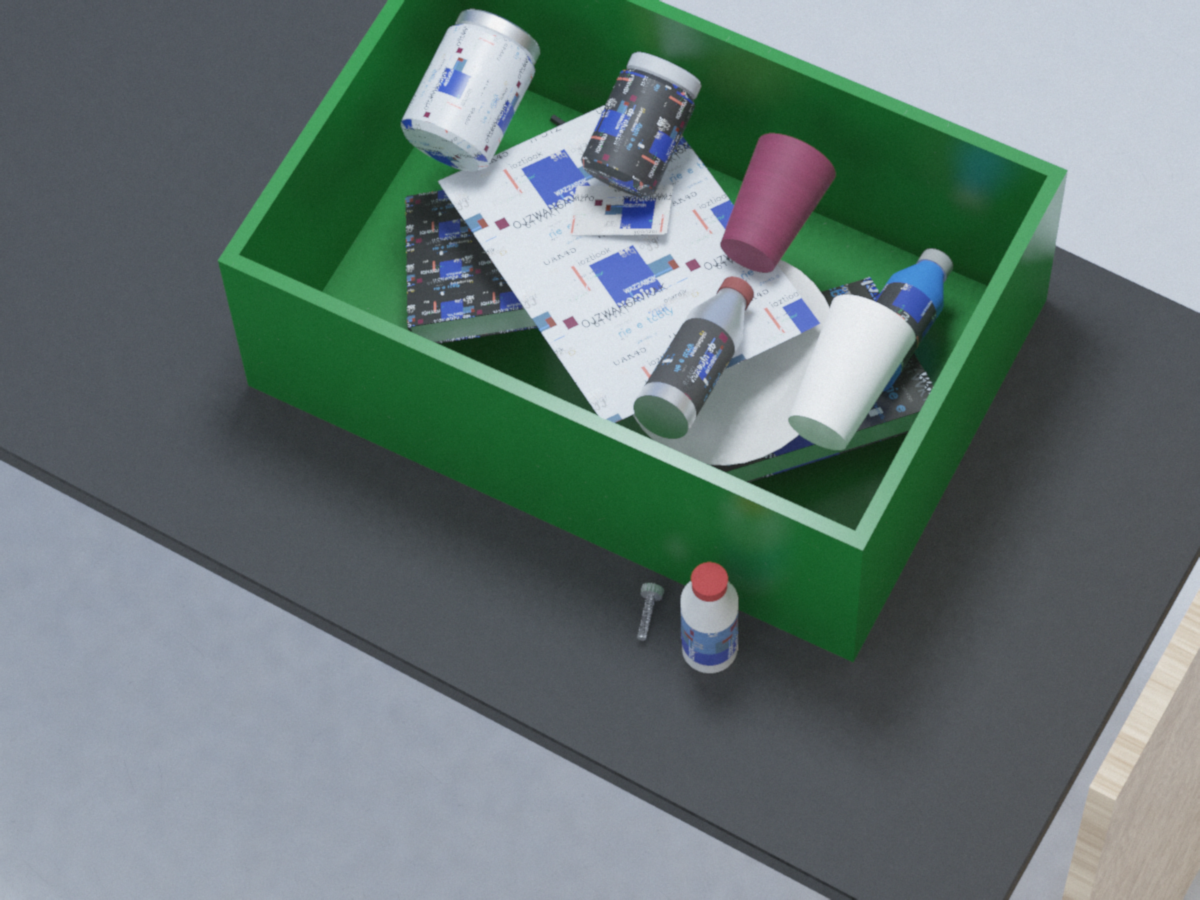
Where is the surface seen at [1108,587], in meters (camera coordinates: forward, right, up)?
(3.094, 0.439, -0.119)

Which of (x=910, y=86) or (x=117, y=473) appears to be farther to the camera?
(x=910, y=86)

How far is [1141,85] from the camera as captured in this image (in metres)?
4.155

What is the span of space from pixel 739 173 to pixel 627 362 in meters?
0.323

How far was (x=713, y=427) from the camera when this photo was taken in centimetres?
307.8

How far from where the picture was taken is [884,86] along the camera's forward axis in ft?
13.661

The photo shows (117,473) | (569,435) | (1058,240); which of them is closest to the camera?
(569,435)

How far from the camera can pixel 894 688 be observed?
3056 mm

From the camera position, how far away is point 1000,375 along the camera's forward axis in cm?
316.0

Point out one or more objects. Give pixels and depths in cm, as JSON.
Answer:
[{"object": "cup", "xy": [848, 370], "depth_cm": 297.4}]

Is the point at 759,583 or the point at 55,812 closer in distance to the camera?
the point at 759,583

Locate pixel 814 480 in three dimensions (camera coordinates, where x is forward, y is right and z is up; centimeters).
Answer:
(314.6, 18.8, -2.7)

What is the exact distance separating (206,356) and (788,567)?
598 mm

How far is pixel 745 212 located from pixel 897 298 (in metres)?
0.166

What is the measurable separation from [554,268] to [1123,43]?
1313mm

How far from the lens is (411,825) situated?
3758 mm

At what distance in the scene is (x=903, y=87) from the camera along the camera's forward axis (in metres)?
4.163

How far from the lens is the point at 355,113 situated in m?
3.135
